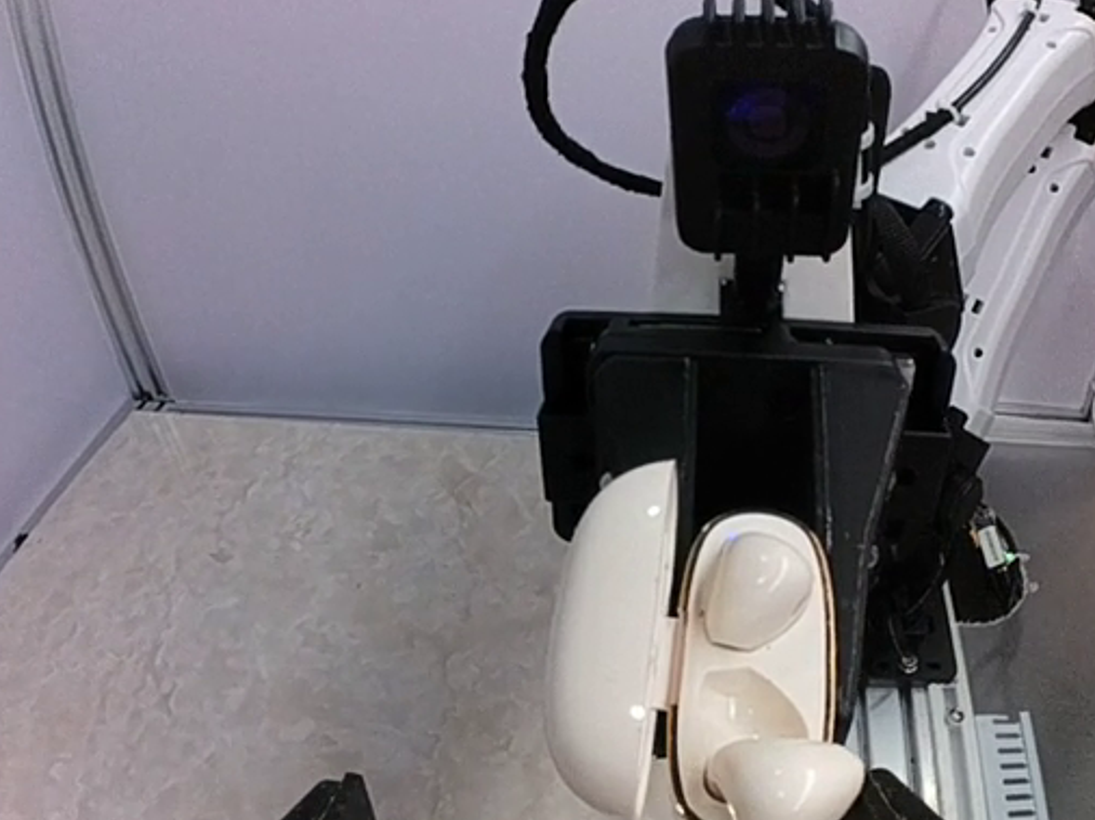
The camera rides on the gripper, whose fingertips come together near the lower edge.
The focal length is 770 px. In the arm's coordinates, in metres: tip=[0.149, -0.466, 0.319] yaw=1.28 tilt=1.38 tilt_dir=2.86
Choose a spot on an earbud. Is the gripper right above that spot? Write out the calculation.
Earbud: pixel (786, 788)
Going straight down, the gripper lands at: (602, 816)
Error right in the picture: about 0.023 m
Error up in the picture: about -0.004 m
Picture right, in the arm's axes = (cos(yaw), sin(yaw)) = (cos(1.28), sin(1.28)) = (0.287, 0.958)
Picture up, in the arm's axes = (-sin(yaw), cos(yaw)) = (-0.958, 0.287)
Move = error right * picture right + error up * picture up = 0.023 * (0.287, 0.958) + (-0.004) * (-0.958, 0.287) = (0.010, 0.021) m
New position = tip + move = (0.149, -0.466) + (0.010, 0.021) = (0.159, -0.445) m
Length of the move = sqrt(0.010^2 + 0.021^2) = 0.023 m
Lined up (within 0.02 m)? 0.023 >= 0.02, so no
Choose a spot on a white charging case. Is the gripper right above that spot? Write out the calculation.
White charging case: pixel (637, 663)
Going straight down, the gripper lands at: (602, 816)
Error right in the picture: about 0.006 m
Error up in the picture: about 0.016 m
Picture right, in the arm's axes = (cos(yaw), sin(yaw)) = (cos(1.28), sin(1.28)) = (0.287, 0.958)
Picture up, in the arm's axes = (-sin(yaw), cos(yaw)) = (-0.958, 0.287)
Move = error right * picture right + error up * picture up = 0.006 * (0.287, 0.958) + 0.016 * (-0.958, 0.287) = (-0.014, 0.010) m
New position = tip + move = (0.149, -0.466) + (-0.014, 0.010) = (0.135, -0.456) m
Length of the move = sqrt((-0.014)^2 + 0.010^2) = 0.017 m
Lined up (within 0.02 m)? 0.017 < 0.02, so yes
